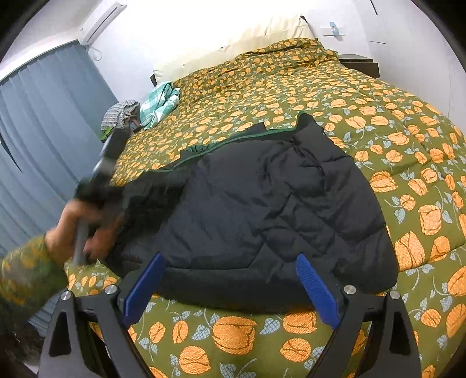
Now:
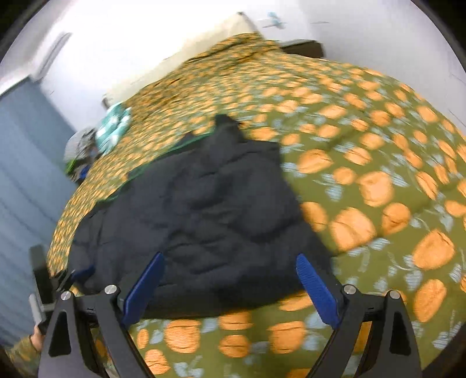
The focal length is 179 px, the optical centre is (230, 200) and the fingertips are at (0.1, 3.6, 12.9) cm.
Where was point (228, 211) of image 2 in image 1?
[327, 206]
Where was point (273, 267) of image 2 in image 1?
[360, 266]
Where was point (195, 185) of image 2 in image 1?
[298, 173]
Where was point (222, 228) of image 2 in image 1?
[319, 221]
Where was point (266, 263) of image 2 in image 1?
[354, 262]
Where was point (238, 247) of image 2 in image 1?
[332, 241]
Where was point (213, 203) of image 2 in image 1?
[315, 194]
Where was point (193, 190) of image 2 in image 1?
[296, 178]
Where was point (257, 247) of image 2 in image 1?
[347, 247]
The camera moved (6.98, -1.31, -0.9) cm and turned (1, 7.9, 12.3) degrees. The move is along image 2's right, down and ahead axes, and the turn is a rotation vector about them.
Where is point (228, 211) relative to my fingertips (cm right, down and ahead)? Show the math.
Match in image 1: (327, 206)
Lens distortion: too large to triangulate
Depth ≈ 18.0 cm
Right of the camera = (x - centre x) · depth / focal length = (228 - 230) · 18.0 / 179 = -0.2 cm
Down from the camera = (y - centre y) · depth / focal length = (211 - 200) · 18.0 / 179 = 1.1 cm
From the fingertips = (right, down, depth) - fingertips = (-0.2, 1.1, 18.0) - (0.1, 3.6, 12.9) = (-0.3, -2.5, 5.1) cm
Between the fingers? no
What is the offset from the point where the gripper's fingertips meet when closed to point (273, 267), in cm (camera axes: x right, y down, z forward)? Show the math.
Match in image 1: (360, 266)
Lens distortion: too large to triangulate
Depth ≈ 14.4 cm
Right of the camera ≈ 3.8 cm
Down from the camera ≈ 5.8 cm
From the fingertips = (right, down, depth) - fingertips = (3.8, 5.8, 14.4) - (0.1, 3.6, 12.9) = (3.7, 2.2, 1.5) cm
Between the fingers? no
